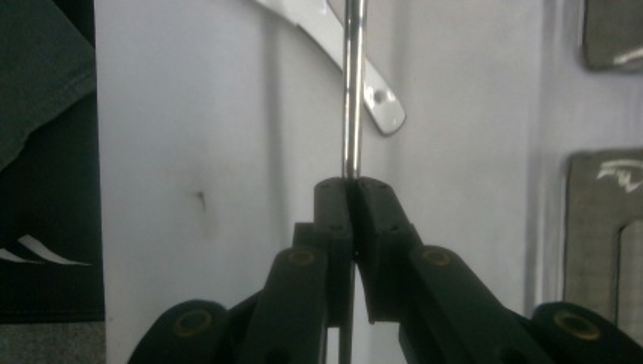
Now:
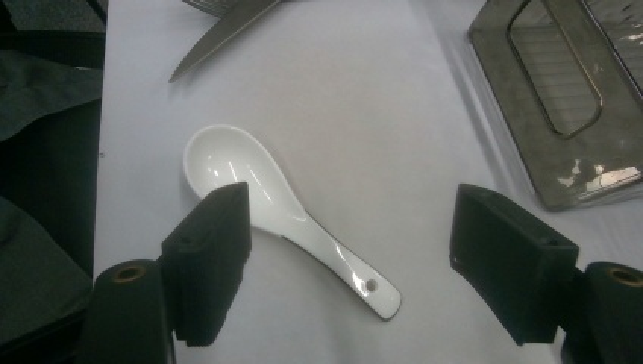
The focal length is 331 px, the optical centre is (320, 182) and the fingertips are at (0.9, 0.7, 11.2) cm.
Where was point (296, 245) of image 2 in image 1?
[311, 39]
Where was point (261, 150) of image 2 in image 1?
out of view
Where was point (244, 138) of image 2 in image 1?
out of view
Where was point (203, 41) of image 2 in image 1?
out of view
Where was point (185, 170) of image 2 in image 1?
out of view
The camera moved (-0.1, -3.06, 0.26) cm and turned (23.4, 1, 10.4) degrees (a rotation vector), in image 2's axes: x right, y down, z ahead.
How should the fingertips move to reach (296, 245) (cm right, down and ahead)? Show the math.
Match in image 1: (311, 39)
Lens distortion: small
Corrected for the turn = (311, 39) rotated by (-23.4, -1, -10.4) degrees = (294, 186)
Parallax in y = 186 − 245 = -59 px
Pixels from centre = 186 − 182 = 4 px
Depth = (focal length × move down − pixels from centre × move ahead) / parallax = (331 × (-3.06) − 4 × 0.26) / (-59) = (-1012.86 − 1.04) / (-59) = -1013.9 / (-59) = 17.2 cm
Right of the camera = (x − centre x) × depth / focal length = (296 − 320) × 17.2 / 331 = -1.2 cm
Down from the camera = (y − centre y) × depth / focal length = (245 − 182) × 17.2 / 331 = 3.3 cm
From the fingertips = (right, down, depth) − fingertips = (-1.2, 3.3, 17.2) − (0.9, 0.7, 11.2) = (-2.1, 2.6, 6.0) cm
Would closing now pinch that exact spot? no
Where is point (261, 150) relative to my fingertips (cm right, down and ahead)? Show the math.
Match in image 1: out of view, so can't triangulate
Depth by eye ≈ 17.7 cm
Right of the camera = (x − centre x) × depth / focal length = (261 − 320) × 17.7 / 331 = -3.2 cm
Down from the camera = (y − centre y) × depth / focal length = (150 − 182) × 17.7 / 331 = -1.7 cm
From the fingertips = (right, down, depth) − fingertips = (-3.2, -1.7, 17.7) − (0.9, 0.7, 11.2) = (-4.1, -2.4, 6.5) cm
Would closing now pinch that exact spot? no
